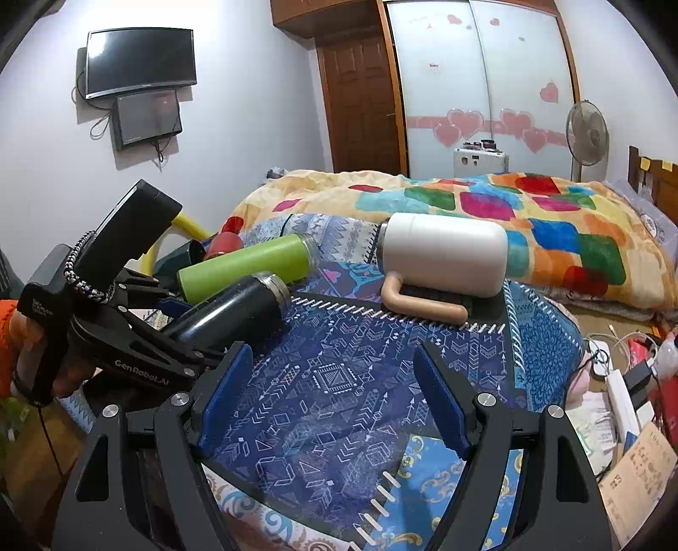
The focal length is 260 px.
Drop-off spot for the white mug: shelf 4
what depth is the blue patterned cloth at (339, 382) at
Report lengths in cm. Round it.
20 centimetres.

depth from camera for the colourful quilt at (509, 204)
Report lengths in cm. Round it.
62 centimetres.

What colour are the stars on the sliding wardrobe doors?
They're pink hearts, not stars.

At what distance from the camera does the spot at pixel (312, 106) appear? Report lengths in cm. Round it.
238 centimetres.

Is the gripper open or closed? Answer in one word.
Open

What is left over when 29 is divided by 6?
5

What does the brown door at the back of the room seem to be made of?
It seems to be made of wood.

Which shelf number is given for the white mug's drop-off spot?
Shelf 4

